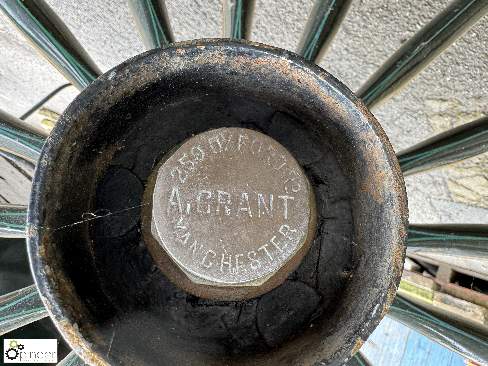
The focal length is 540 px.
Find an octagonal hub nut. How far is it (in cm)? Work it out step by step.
Position in the image: (230, 207)
Edge pixels: (151, 224), (311, 191)
Span in the image = sqrt((311 - 151)^2 + (224 - 191)^2) = 163 px
Physical span: about 6.3 cm
Depth = focal length * physical span / span in the image = 540 * 6.3 / 163 = 20.9 cm
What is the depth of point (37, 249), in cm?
18.7
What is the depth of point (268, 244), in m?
0.206
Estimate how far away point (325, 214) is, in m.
0.231
